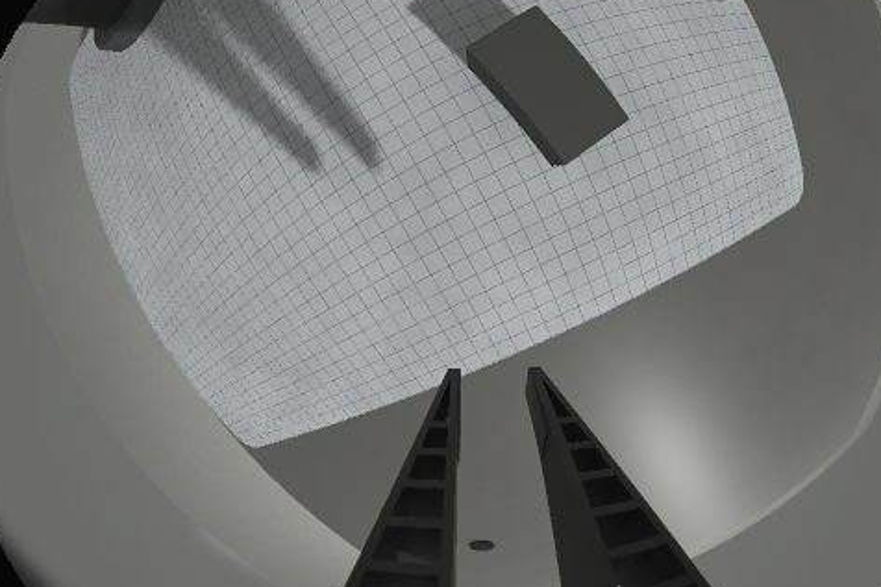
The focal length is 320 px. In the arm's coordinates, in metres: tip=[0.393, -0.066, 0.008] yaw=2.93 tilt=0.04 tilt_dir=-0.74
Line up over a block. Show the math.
Block: at (546, 86)
Where the gripper would land: (487, 313)
Offset right in the image ≈ 0.019 m
Offset up in the image ≈ 0.098 m
Image right, in the arm's axes = (cos(yaw), sin(yaw)) = (cos(2.93), sin(2.93)) = (-0.978, 0.210)
Image up, in the arm's axes = (-sin(yaw), cos(yaw)) = (-0.210, -0.978)
Move = offset right × image right + offset up × image up = 0.019 × (-0.978, 0.210) + 0.098 × (-0.210, -0.978) = (-0.039, -0.092) m
Goal = tip + move = (0.393, -0.066) + (-0.039, -0.092) = (0.354, -0.158) m
Length of the move = √((-0.039)² + (-0.092)²) = 0.100 m
Already lined up (within 0.02 m)? 0.100 ≥ 0.02, so no
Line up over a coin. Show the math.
Coin: at (482, 545)
Where the gripper would land: (487, 313)
Offset right in the image ≈ 0.005 m
Offset up in the image ≈ -0.244 m
Image right, in the arm's axes = (cos(yaw), sin(yaw)) = (cos(2.93), sin(2.93)) = (-0.978, 0.210)
Image up, in the arm's axes = (-sin(yaw), cos(yaw)) = (-0.210, -0.978)
Move = offset right × image right + offset up × image up = 0.005 × (-0.978, 0.210) + (-0.244) × (-0.210, -0.978) = (0.046, 0.240) m
Goal = tip + move = (0.393, -0.066) + (0.046, 0.240) = (0.439, 0.174) m
Length of the move = √(0.046² + 0.240²) = 0.244 m
Already lined up (within 0.02 m)? 0.244 ≥ 0.02, so no
